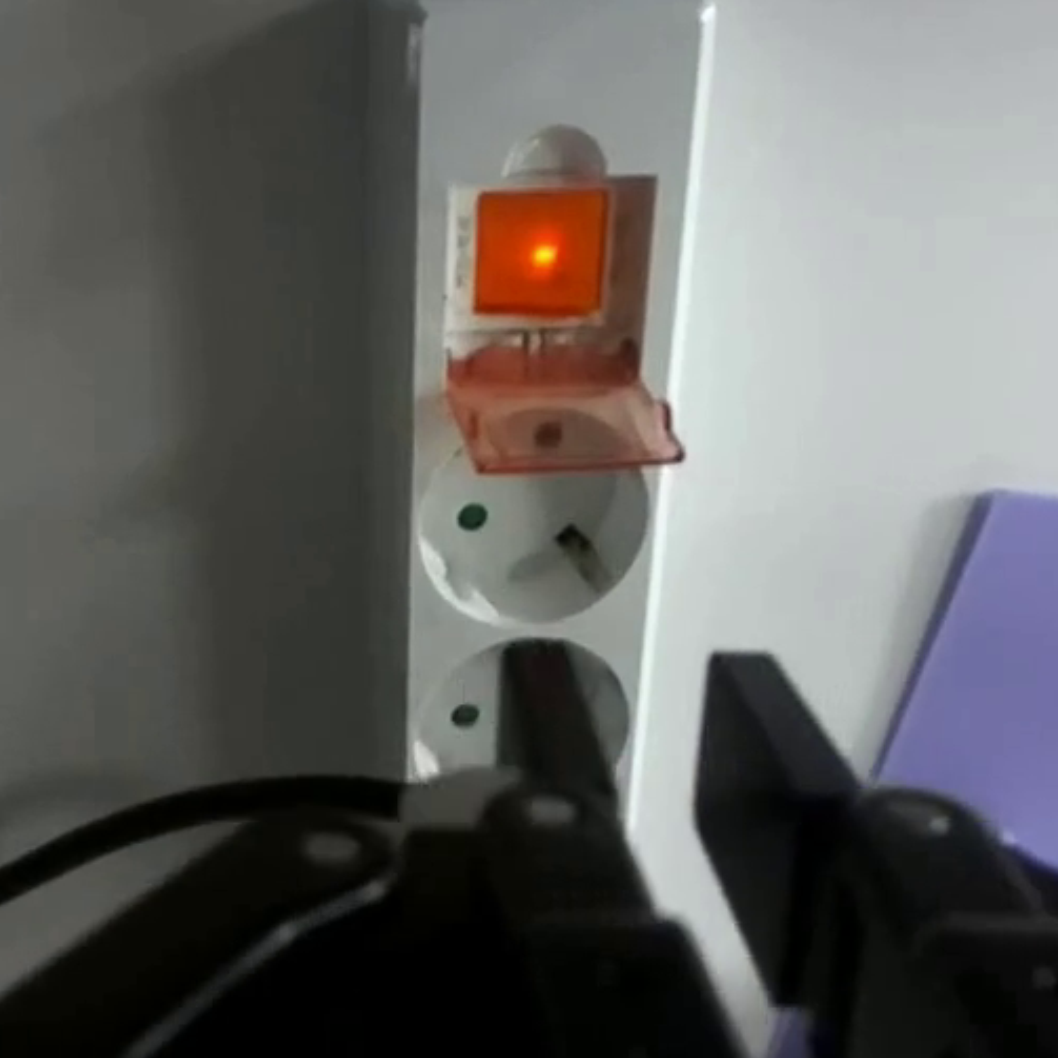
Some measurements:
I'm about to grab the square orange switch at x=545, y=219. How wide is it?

2.2 cm.

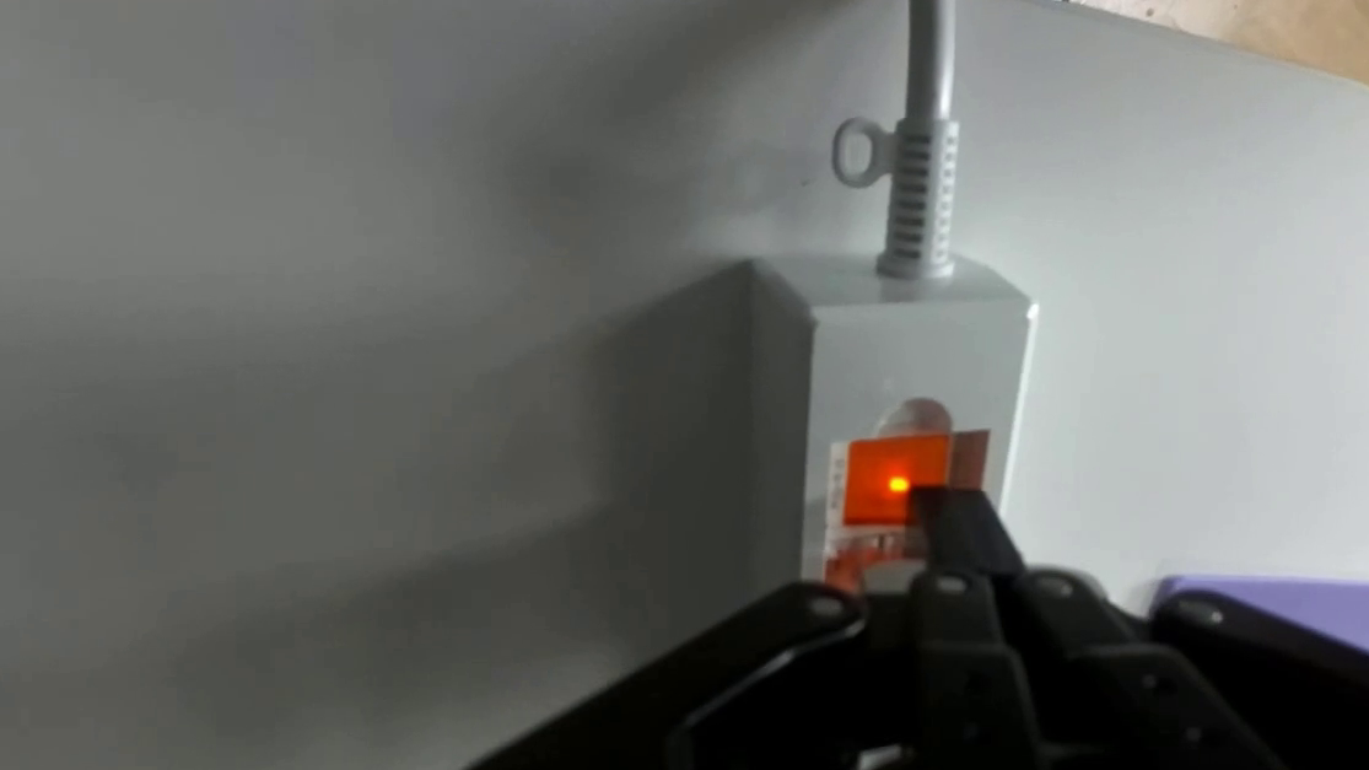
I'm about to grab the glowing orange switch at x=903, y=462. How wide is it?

2.2 cm.

